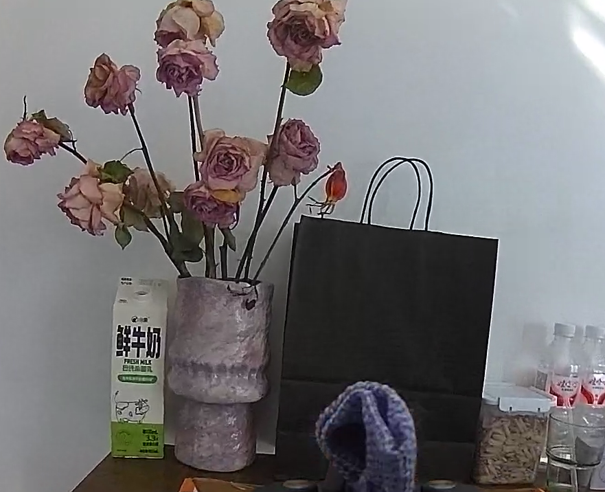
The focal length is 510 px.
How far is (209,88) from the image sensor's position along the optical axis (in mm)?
751

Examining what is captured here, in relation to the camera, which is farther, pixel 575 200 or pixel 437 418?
pixel 575 200

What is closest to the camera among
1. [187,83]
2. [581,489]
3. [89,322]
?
[187,83]

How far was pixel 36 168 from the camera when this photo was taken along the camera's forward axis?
745 mm

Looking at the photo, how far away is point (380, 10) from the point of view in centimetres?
76.1

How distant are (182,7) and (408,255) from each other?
1.332 ft

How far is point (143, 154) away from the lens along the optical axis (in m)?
0.725

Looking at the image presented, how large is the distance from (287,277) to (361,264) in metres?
0.119

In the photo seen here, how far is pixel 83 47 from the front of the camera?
758 mm

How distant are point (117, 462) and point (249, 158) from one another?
0.414 meters

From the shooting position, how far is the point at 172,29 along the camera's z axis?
515mm

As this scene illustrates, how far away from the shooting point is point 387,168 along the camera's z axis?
2.413 ft

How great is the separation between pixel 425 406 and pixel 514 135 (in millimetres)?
442

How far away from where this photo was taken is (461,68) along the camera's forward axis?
2.475 ft

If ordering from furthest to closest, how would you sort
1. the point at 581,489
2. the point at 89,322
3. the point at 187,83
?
the point at 89,322 → the point at 581,489 → the point at 187,83

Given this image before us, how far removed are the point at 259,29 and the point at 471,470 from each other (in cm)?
71.9

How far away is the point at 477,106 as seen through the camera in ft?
2.460

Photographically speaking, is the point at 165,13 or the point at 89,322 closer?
the point at 165,13

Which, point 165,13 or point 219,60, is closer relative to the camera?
point 165,13

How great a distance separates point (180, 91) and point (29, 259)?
0.409 m

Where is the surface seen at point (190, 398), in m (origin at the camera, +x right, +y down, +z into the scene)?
(-0.142, 0.183, 0.608)

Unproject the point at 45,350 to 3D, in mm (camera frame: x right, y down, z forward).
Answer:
(-408, 146, 724)

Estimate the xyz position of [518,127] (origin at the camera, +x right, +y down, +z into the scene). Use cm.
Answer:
(33.1, -19.8, 74.8)
